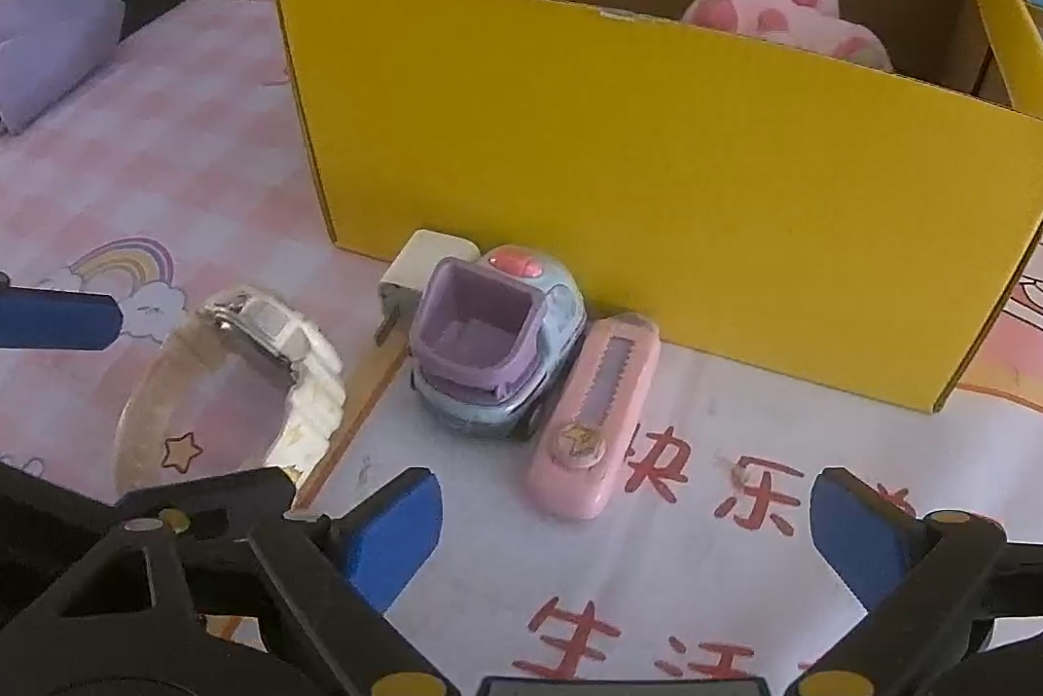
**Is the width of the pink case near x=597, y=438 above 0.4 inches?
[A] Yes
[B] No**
[A]

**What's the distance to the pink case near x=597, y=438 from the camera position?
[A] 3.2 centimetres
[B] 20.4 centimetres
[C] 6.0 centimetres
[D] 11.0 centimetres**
[B]

